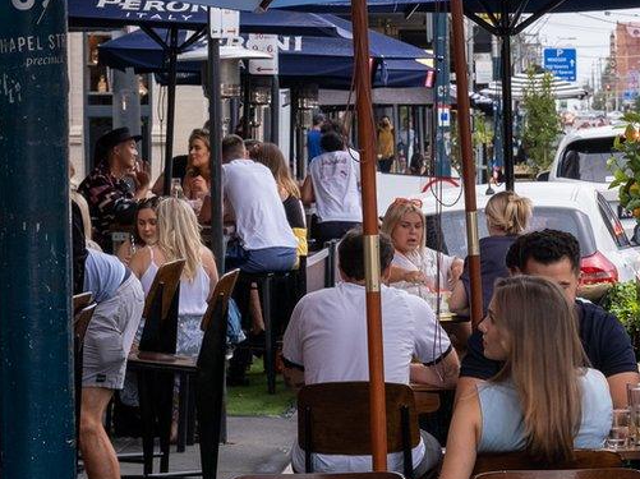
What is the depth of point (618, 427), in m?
5.668
